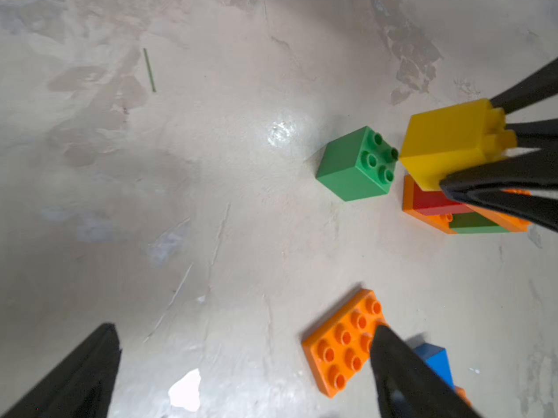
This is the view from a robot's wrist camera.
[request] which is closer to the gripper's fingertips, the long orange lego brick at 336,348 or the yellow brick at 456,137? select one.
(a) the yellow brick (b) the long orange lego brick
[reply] (b)
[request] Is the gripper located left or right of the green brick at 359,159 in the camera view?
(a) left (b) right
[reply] (a)
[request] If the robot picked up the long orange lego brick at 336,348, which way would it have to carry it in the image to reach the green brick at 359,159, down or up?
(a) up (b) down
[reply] (a)
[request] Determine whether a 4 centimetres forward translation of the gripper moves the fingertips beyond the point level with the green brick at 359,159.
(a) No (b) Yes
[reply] (a)
